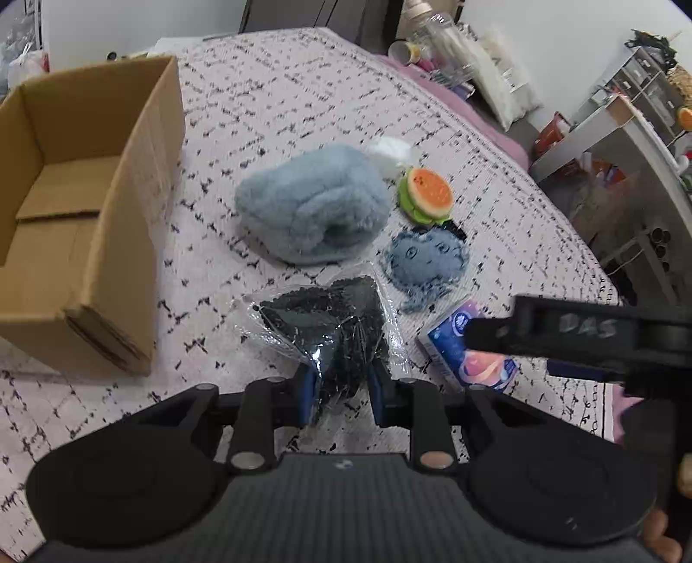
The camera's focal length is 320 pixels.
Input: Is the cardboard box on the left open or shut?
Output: Open
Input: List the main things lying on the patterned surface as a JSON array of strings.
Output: ["cardboard box", "fluffy blue plush", "small blue toy with a face", "orange and green toy", "clear plastic bag with dark contents", "blue and pink packet", "crumpled white item"]
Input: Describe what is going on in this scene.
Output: A black gripper is positioned at a clear plastic bag with dark contents, on a white surface with a dark speckled pattern. Around it are a fluffy blue plush, a smaller blue toy with a face, an orange and green toy, a small blue and pink packet, and a cardboard box. The background has a clear bottle, some bags and a cluttered desk or shelf.
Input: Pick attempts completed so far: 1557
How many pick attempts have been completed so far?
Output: 1557 pick attempts
Input: Please report the distance between the lens and the denim plush near <426, 260>. A rough figure will do. Tell me briefly.
Output: It's about 22cm away.
